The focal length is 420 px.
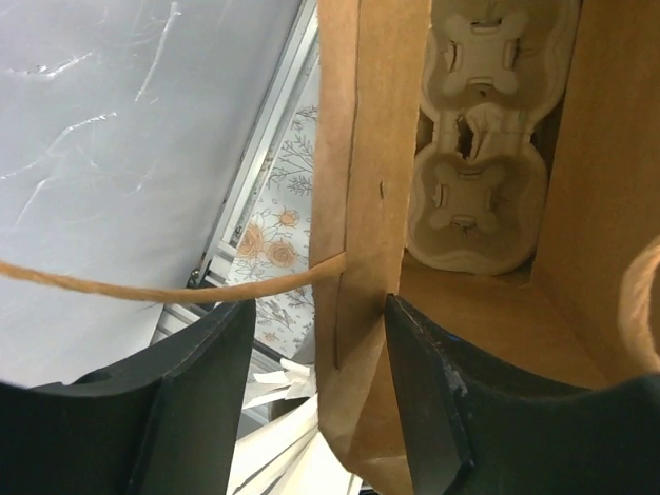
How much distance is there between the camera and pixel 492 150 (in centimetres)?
30.5

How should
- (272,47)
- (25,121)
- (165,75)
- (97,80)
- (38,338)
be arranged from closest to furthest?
1. (25,121)
2. (97,80)
3. (165,75)
4. (38,338)
5. (272,47)

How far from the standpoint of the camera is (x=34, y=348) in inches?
10.99

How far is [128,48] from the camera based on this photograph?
0.219 metres

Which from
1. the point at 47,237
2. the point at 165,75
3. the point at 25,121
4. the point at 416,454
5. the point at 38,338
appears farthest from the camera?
the point at 38,338

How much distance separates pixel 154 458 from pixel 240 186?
381mm

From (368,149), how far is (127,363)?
0.087 m

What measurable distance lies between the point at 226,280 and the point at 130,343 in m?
0.120

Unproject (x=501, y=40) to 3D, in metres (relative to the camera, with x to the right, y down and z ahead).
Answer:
(0.123, -0.148, 0.297)

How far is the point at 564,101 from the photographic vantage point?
0.893 feet

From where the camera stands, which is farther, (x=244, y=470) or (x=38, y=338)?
(x=38, y=338)

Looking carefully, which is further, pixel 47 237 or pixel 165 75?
pixel 165 75

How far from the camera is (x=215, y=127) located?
35.2 centimetres

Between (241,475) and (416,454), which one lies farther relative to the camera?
(241,475)

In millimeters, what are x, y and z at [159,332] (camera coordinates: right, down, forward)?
(-203, 101, 488)

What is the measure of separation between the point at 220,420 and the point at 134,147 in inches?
8.62

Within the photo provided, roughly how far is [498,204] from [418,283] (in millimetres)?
94

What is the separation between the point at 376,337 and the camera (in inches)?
5.96

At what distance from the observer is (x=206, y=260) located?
46.8 centimetres

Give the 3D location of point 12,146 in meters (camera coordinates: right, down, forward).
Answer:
(-0.146, -0.046, 0.186)

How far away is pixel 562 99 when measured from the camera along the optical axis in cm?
27.4

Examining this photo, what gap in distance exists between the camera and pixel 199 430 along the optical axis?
8.7 centimetres

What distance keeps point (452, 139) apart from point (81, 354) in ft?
1.162
